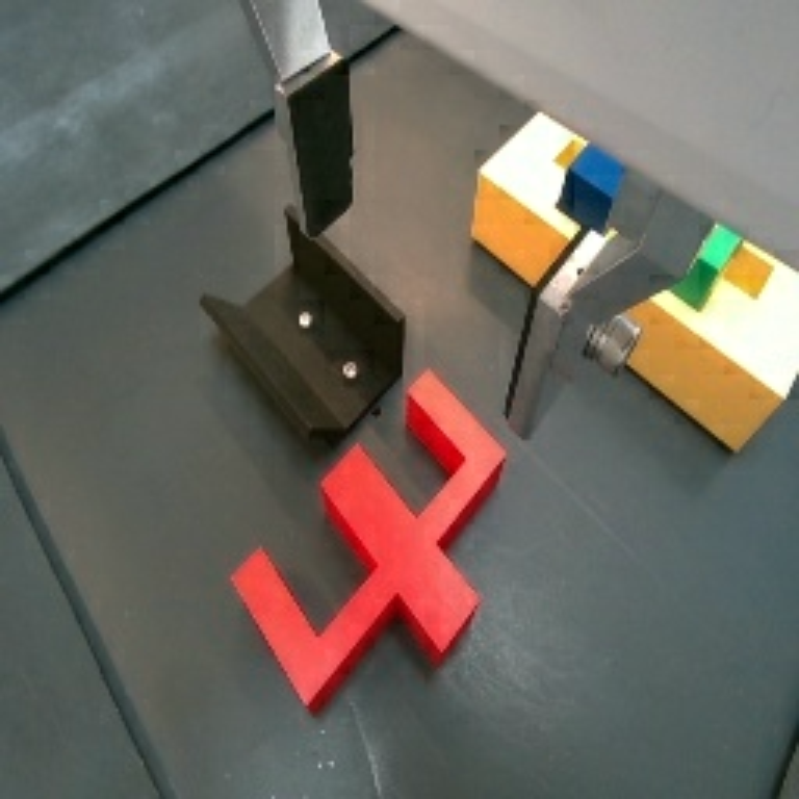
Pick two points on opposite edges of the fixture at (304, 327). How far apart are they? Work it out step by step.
True size ≈ 11.9 cm
Opposite edges: (265, 287), (376, 402)
Size in pixels = sqrt((376 - 265)^2 + (402 - 287)^2) = 160 px
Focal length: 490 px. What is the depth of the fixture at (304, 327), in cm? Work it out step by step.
Distance from the camera = focal length * true size / size in pixels = 490 * 11.9 / 160 = 36.4 cm
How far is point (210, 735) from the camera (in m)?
0.260
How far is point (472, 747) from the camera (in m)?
0.258
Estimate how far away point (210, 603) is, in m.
0.290
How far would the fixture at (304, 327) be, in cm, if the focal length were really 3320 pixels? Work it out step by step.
Distance from the camera = focal length * true size / size in pixels = 3320 * 11.9 / 160 = 246.9 cm
